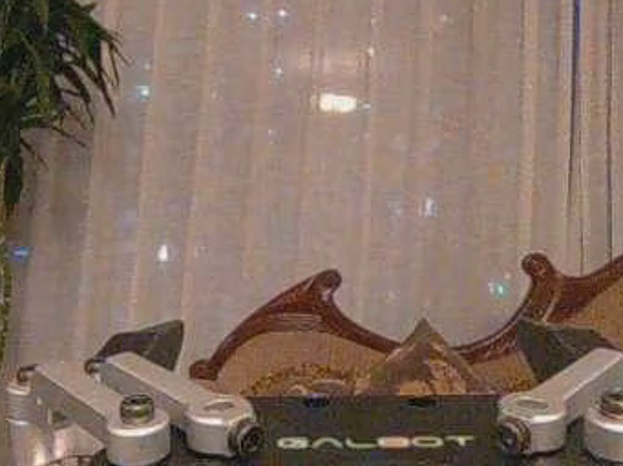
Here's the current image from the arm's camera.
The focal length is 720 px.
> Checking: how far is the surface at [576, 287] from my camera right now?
about 197.9 cm
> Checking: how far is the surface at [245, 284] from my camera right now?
about 258.4 cm
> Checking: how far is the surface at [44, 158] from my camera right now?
about 255.4 cm
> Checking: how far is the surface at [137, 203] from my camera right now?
about 257.7 cm
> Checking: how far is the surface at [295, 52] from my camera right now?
about 258.1 cm
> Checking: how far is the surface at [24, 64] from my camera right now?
about 178.6 cm
